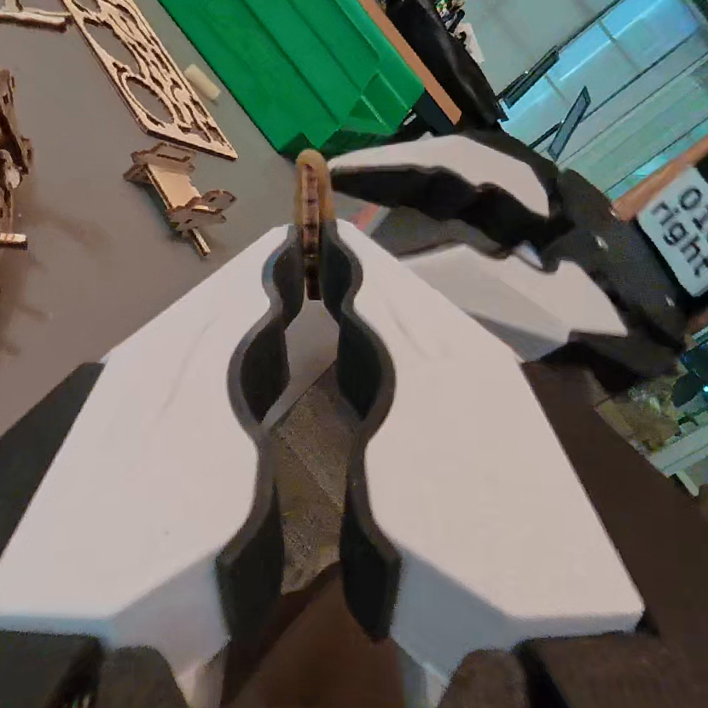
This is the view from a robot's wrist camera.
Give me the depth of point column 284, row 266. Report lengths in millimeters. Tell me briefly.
From the lens, point column 284, row 266 is about 118 millimeters away.

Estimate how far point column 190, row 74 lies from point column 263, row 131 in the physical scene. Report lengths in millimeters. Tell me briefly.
Point column 263, row 131 and point column 190, row 74 sit about 77 millimeters from each other.

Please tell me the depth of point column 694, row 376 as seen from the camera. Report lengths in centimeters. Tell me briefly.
The distance between the lens and point column 694, row 376 is 457.2 centimeters.

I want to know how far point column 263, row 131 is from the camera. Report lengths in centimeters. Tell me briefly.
Point column 263, row 131 has a depth from the camera of 49.4 centimeters.

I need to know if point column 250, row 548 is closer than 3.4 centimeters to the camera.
no

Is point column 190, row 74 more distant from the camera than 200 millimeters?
yes

